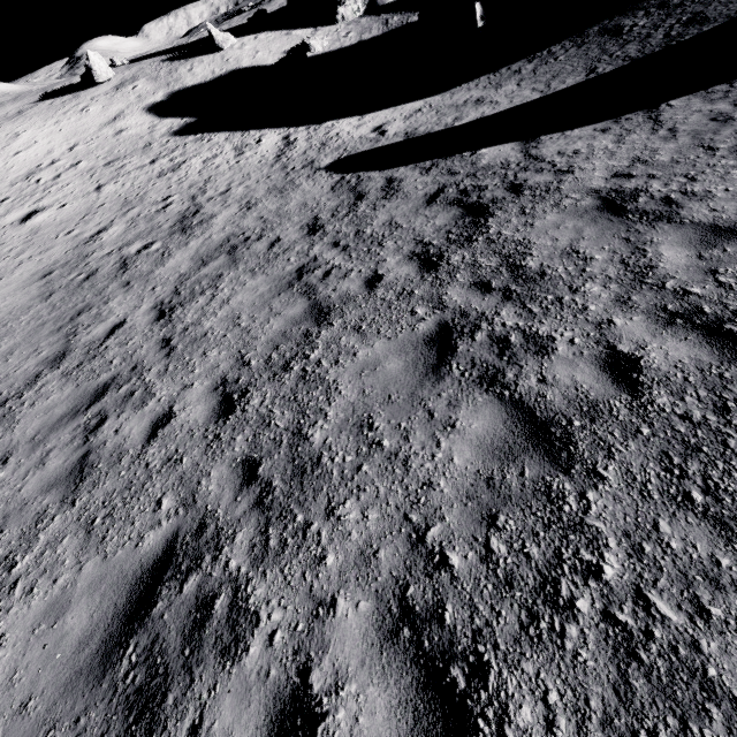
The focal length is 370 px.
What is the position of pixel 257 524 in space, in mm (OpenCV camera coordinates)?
(-1101, 1547, 3652)

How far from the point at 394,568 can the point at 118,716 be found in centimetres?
236

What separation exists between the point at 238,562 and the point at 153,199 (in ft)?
52.5

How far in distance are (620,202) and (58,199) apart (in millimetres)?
21386

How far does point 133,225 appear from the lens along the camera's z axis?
1320cm

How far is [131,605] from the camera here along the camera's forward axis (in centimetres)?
342

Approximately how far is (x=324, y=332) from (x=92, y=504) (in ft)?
12.2

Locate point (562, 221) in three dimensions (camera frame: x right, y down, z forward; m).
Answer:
(3.32, -2.51, 6.30)

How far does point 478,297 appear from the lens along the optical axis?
17.6 ft

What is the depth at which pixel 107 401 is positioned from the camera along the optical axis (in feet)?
20.0

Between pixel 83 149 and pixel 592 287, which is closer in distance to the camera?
pixel 592 287

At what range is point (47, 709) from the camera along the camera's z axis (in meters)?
2.97

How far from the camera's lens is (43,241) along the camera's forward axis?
44.7ft

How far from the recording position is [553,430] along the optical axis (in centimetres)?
344

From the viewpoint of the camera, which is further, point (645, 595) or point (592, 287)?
point (592, 287)

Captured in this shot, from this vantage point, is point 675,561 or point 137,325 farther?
point 137,325

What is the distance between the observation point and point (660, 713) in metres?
2.01

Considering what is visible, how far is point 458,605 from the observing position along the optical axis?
2662 millimetres

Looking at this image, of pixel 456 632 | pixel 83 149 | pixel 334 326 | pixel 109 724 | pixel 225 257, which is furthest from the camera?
pixel 83 149

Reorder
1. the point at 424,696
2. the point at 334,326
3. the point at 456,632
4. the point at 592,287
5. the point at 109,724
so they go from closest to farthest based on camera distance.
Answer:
the point at 424,696 < the point at 456,632 < the point at 109,724 < the point at 592,287 < the point at 334,326

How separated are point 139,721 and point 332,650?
1537 mm

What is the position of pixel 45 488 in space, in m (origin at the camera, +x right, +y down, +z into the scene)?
(-4.32, 1.61, 4.93)

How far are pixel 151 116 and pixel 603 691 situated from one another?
31154mm
